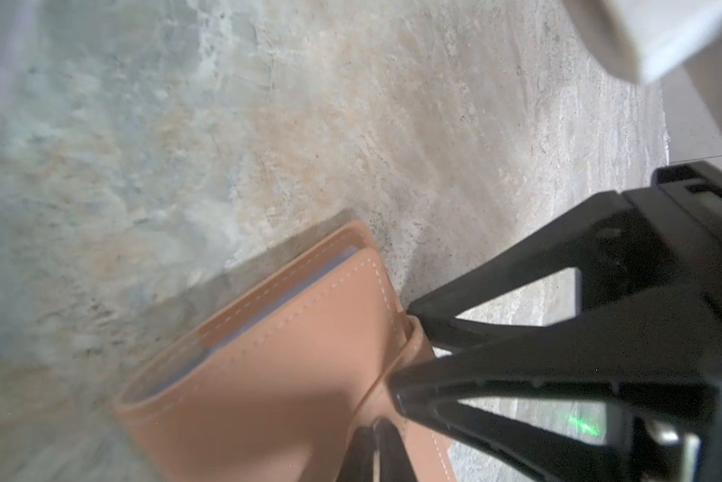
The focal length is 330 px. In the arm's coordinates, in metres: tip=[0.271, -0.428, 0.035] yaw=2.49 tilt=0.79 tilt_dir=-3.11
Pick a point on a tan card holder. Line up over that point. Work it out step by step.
Tan card holder: pixel (244, 411)
Spot straight below the gripper: (350, 425)
Offset right in the picture ~ -0.030 m
Offset up in the picture ~ 0.012 m
Picture right, in the arm's axes = (cos(yaw), sin(yaw)) = (cos(2.49), sin(2.49)) = (-0.795, 0.606)
Picture up, in the arm's axes = (-sin(yaw), cos(yaw)) = (-0.606, -0.795)
Move = offset right * picture right + offset up * picture up = -0.030 * (-0.795, 0.606) + 0.012 * (-0.606, -0.795) = (0.017, -0.028) m
Target = tip + move = (0.271, -0.428) + (0.017, -0.028) = (0.288, -0.456) m
Distance to move = sqrt(0.017**2 + (-0.028)**2) = 0.033 m
Lined up already (within 0.02 m)? 0.033 >= 0.02, so no
